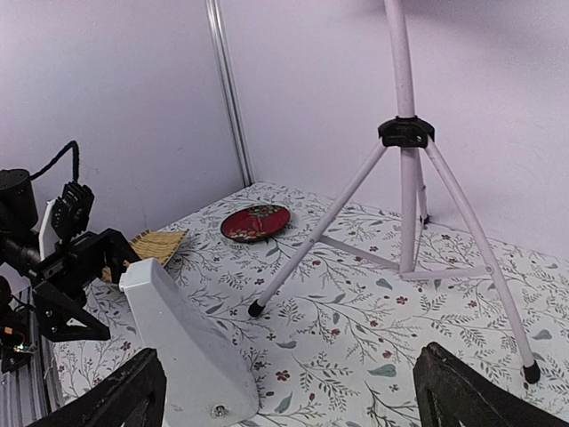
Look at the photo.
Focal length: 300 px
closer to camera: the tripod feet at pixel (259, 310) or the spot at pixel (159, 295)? spot at pixel (159, 295)
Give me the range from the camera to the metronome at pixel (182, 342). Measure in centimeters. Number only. 22.7
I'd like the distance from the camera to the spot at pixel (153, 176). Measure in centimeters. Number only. 78.1
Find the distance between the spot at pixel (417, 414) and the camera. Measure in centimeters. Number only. 24.9
